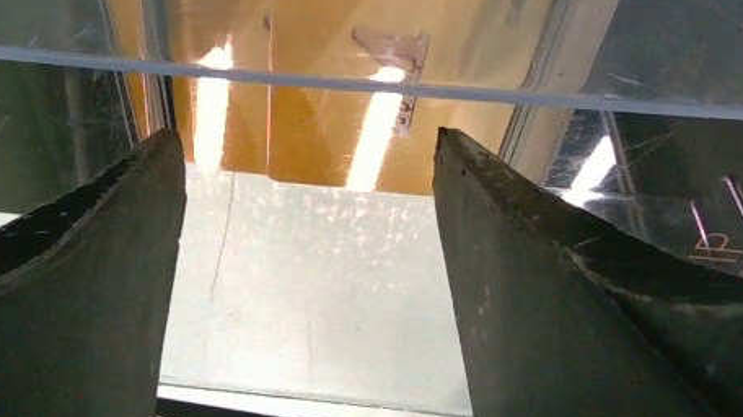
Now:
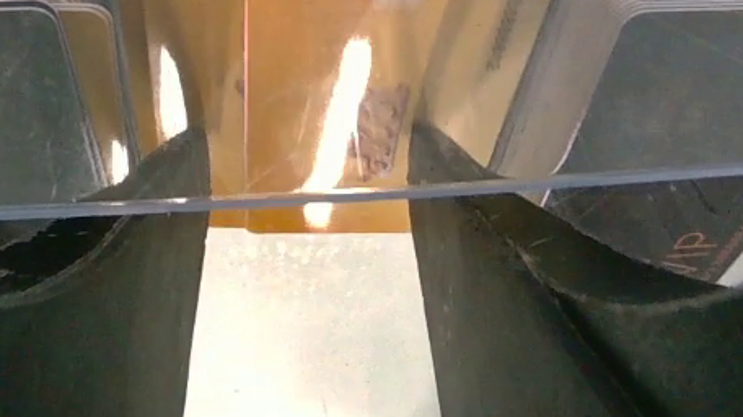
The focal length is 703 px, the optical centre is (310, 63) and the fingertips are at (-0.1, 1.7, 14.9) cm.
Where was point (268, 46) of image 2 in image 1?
out of view
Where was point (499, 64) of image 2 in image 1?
[519, 15]
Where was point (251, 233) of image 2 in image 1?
[274, 180]
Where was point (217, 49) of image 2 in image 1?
out of view
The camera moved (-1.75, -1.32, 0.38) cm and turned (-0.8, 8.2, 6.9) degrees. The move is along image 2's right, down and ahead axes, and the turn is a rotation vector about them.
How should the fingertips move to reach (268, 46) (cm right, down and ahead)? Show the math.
Match in image 1: out of view, so can't triangulate
Depth ~ 13.1 cm
Right of the camera = (x - centre x) * depth / focal length = (268 - 310) * 13.1 / 703 = -0.8 cm
Down from the camera = (y - centre y) * depth / focal length = (46 - 63) * 13.1 / 703 = -0.3 cm
From the fingertips = (right, down, depth) - fingertips = (-0.8, -0.3, 13.1) - (-0.1, 1.7, 14.9) = (-0.7, -2.0, -1.8) cm
Would closing now pinch that exact spot? no
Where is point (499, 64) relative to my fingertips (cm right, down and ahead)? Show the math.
Match in image 1: (519, 15)
Lens distortion: small
Corrected for the turn = (519, 15) rotated by (0.8, -8.2, -6.9) degrees = (406, -11)
Shift in x = 406 - 499 = -93 px
Pixels from centre = 406 - 310 = 96 px
Depth = (focal length * move right - pixels from centre * move ahead) / shift = (703 * (-1.75) - 96 * 0.38) / (-93) = (-1230.25 - 36.48) / (-93) = -1266.73 / (-93) = 13.6 cm
Right of the camera = (x - centre x) * depth / focal length = (499 - 310) * 13.6 / 703 = 3.7 cm
Down from the camera = (y - centre y) * depth / focal length = (64 - 63) * 13.6 / 703 = 0.0 cm
From the fingertips = (right, down, depth) - fingertips = (3.7, 0.0, 13.6) - (-0.1, 1.7, 14.9) = (3.8, -1.7, -1.3) cm
Would closing now pinch that exact spot? no
